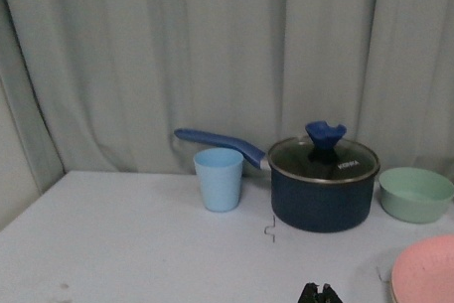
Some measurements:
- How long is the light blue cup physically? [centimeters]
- 10.2 cm
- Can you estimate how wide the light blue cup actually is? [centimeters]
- 6.4 cm
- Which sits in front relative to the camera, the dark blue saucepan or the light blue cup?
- The dark blue saucepan
